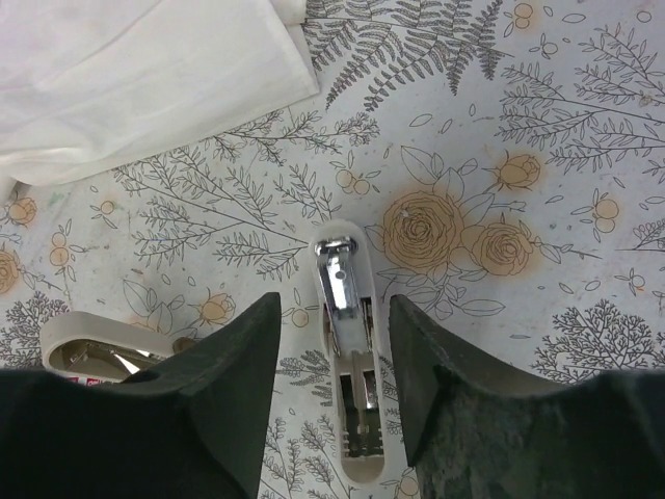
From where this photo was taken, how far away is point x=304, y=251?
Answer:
21.5 centimeters.
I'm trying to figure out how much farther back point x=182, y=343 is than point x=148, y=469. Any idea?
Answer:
Around 15.3 centimeters deeper.
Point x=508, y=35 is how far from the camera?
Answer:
That's 20.6 centimeters.
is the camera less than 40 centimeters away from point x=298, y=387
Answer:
Yes
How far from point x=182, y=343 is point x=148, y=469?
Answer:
Somewhere around 16.3 centimeters.
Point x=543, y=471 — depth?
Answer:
The depth is 4.7 centimeters.
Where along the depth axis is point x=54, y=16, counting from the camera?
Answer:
The depth is 20.7 centimeters.
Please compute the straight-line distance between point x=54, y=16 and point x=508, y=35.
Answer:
Around 23.4 centimeters.
